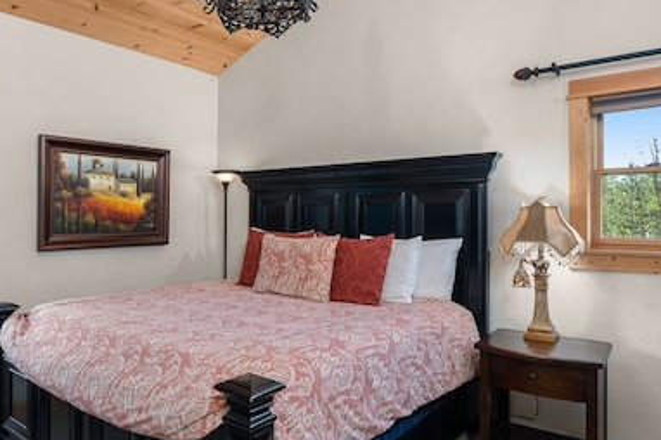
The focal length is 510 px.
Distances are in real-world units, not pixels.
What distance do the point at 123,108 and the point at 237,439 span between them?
3.11m

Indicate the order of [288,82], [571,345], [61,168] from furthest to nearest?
[288,82]
[61,168]
[571,345]

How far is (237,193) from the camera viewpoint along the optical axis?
15.1 ft

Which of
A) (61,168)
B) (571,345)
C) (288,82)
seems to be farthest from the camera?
(288,82)

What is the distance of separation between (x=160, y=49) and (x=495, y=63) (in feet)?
8.29

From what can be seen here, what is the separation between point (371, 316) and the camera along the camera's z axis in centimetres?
266

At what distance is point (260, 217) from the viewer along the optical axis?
4239 mm

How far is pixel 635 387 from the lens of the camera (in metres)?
2.99

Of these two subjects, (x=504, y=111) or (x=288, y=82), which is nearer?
(x=504, y=111)

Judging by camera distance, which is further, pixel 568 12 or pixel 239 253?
pixel 239 253

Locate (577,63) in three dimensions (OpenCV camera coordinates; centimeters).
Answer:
(135, -88, 308)

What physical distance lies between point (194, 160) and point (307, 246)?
5.80 ft

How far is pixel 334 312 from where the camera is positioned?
2734 millimetres

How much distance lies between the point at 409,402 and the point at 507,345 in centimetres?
73

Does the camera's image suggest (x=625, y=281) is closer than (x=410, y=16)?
Yes

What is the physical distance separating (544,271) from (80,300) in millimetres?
2526

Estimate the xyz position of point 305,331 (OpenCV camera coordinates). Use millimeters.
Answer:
(-120, 490, 2270)

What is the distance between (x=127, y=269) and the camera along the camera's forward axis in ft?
12.9

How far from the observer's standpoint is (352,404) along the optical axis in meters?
1.97

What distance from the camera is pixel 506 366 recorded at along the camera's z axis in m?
2.76

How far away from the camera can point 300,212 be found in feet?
13.1

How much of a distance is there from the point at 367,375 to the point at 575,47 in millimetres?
2262

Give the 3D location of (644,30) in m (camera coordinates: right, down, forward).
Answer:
(1.63, -1.00, 2.96)
